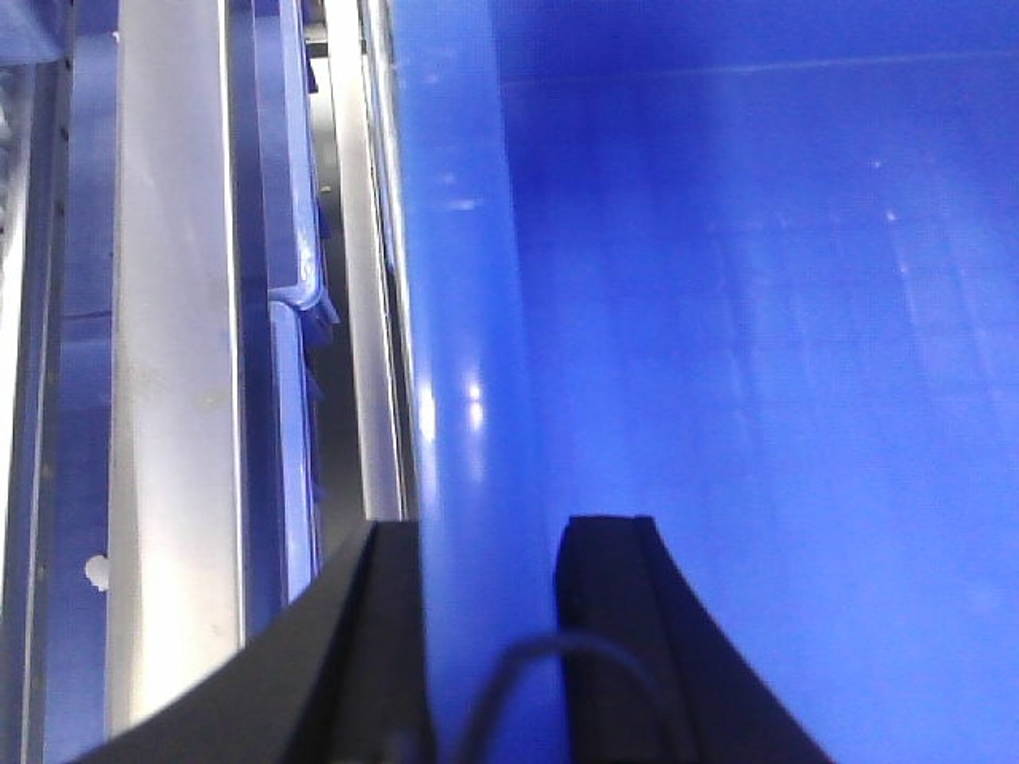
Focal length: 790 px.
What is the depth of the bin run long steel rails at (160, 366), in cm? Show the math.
Actual size ≈ 3.7 cm
Edge pixels: (115, 366), (236, 366)
Size in the image = 236 - 115 = 121 px
Depth = focal length * actual size / size in the image = 790 * 3.7 / 121 = 24.2 cm
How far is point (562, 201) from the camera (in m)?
0.29
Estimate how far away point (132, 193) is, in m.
0.27
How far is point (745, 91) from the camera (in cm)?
30.3
